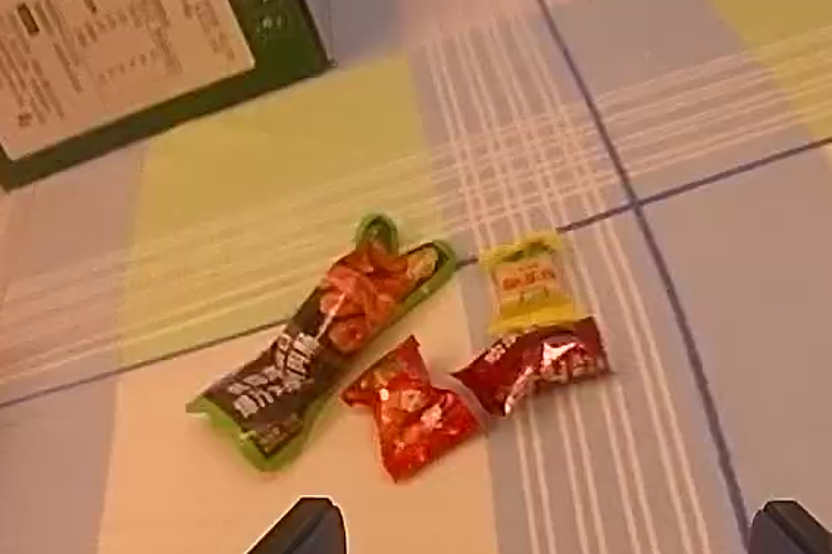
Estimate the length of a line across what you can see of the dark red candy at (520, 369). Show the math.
Actual span ≈ 4.9 cm
Opposite edges: (468, 390), (603, 337)
Span in pixels = sqrt((603 - 468)^2 + (390 - 337)^2) = 145 px
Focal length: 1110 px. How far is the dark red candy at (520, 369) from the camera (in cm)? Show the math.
Distance from the camera = focal length * actual span / span in pixels = 1110 * 4.9 / 145 = 37.5 cm
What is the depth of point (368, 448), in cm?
36.8
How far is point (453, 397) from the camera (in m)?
0.359
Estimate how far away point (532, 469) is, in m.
0.346
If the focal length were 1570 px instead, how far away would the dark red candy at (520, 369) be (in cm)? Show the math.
Distance from the camera = focal length * actual span / span in pixels = 1570 * 4.9 / 145 = 53.1 cm
